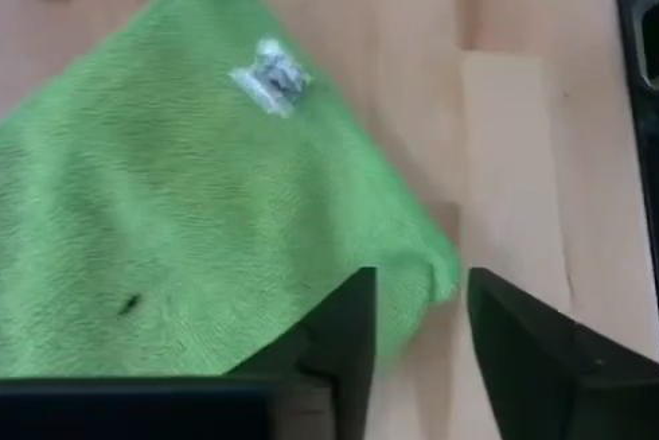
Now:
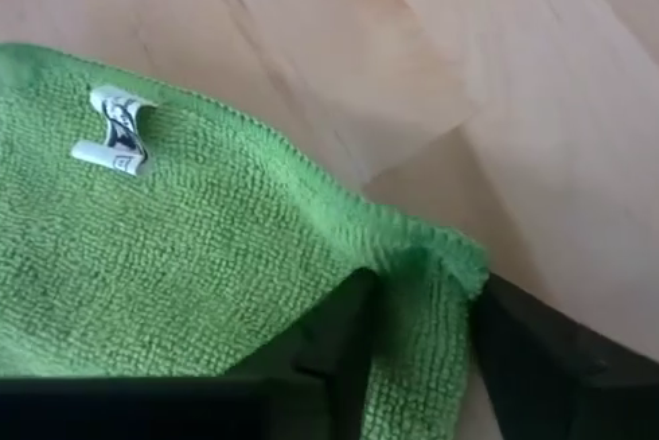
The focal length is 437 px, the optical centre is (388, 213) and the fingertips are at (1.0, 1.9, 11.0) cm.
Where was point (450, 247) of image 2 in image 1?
[442, 254]
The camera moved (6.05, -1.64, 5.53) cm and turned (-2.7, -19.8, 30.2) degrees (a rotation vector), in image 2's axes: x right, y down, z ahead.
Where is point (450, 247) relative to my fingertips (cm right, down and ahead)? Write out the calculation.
In image 1: (442, 254)
Lens distortion: small
Corrected for the turn = (442, 254) rotated by (2.7, 19.8, -30.2) degrees = (611, 159)
Parallax in x = 611 - 450 = 161 px
Pixels from centre = 611 - 388 = 223 px
Depth = (focal length * move right - pixels from centre * move ahead) / parallax = (437 * 6.05 - 223 * 5.53) / 161 = (2643.85 - 1233.19) / 161 = 1410.66 / 161 = 8.8 cm
Right of the camera = (x - centre x) * depth / focal length = (450 - 388) * 8.8 / 437 = 1.2 cm
Down from the camera = (y - centre y) * depth / focal length = (247 - 213) * 8.8 / 437 = 0.7 cm
Offset = (right, down, depth) - fingertips = (1.2, 0.7, 8.8) - (1.0, 1.9, 11.0) = (0.2, -1.2, -2.2) cm
Between the fingers? no
